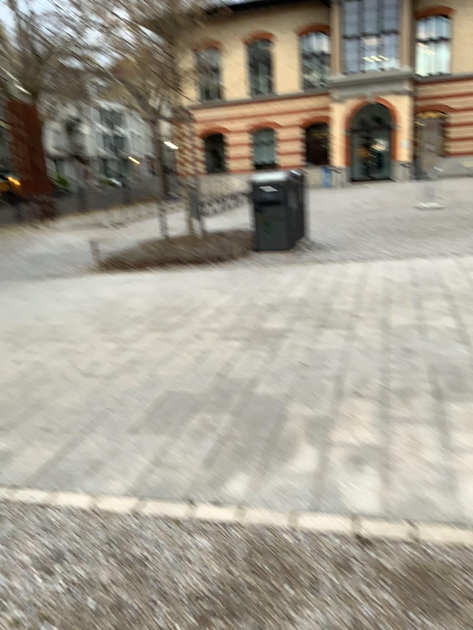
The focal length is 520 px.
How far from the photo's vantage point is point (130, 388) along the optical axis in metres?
3.98

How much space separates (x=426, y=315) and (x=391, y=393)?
5.05ft

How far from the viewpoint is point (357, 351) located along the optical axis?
411 cm

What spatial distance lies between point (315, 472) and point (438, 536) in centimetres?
66

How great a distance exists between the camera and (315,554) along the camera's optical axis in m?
2.06

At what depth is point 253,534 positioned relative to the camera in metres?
2.20

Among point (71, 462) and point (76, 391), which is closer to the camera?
point (71, 462)

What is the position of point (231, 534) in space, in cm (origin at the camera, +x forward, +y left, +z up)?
(220, 2, -95)

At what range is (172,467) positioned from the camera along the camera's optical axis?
108 inches

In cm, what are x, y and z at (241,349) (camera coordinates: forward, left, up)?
(449, -5, -36)

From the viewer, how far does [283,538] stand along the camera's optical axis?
2.16 metres

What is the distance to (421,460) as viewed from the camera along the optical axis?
2.58 metres

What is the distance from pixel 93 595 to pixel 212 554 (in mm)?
465

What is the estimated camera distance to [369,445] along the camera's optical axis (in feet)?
9.06

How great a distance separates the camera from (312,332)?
463 cm

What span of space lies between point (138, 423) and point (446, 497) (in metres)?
1.86

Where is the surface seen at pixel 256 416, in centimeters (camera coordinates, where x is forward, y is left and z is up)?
(326, -13, -67)

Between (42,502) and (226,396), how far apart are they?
143 cm

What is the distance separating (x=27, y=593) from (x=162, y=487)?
75 centimetres
